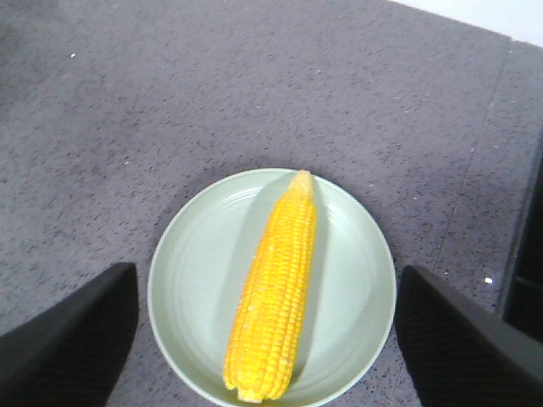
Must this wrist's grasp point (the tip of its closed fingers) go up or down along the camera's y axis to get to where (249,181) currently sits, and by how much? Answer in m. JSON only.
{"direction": "up", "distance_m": 0.036}

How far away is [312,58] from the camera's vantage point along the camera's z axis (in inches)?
18.91

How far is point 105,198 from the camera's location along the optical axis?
1.320 feet

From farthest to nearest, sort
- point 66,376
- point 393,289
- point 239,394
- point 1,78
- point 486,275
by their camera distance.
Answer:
point 1,78, point 486,275, point 393,289, point 239,394, point 66,376

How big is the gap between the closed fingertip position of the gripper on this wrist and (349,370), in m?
0.221

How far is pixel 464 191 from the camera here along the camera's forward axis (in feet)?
1.308

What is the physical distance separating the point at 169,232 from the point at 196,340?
0.090 m

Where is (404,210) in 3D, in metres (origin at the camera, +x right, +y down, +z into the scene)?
(0.123, 0.020, 0.390)

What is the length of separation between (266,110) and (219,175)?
9.2 centimetres

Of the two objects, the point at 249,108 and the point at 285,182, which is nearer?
the point at 285,182

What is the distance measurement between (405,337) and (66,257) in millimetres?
341

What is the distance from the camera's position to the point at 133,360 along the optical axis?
1.097 ft

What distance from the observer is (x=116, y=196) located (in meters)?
0.403

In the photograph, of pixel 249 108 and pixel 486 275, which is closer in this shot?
pixel 486 275

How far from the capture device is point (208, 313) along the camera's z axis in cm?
34.4

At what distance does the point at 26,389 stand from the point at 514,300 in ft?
1.222

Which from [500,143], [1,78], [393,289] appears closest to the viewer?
[393,289]

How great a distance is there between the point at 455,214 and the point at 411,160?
0.066 metres

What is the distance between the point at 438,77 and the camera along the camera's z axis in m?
0.462

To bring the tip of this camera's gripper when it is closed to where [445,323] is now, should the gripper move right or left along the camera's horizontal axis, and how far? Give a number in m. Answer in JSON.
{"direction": "right", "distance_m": 0.038}

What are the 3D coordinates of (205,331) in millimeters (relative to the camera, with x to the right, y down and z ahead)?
(-53, 115, 337)

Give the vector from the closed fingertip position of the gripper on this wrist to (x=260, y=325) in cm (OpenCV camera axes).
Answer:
(-0.8, 6.6, 17.7)

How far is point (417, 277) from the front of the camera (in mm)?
109

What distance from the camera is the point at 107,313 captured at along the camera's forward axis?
3.83 inches

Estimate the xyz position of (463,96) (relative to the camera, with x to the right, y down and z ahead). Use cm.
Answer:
(20.3, -9.8, 45.0)

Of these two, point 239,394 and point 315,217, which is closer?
point 239,394

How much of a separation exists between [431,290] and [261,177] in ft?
0.942
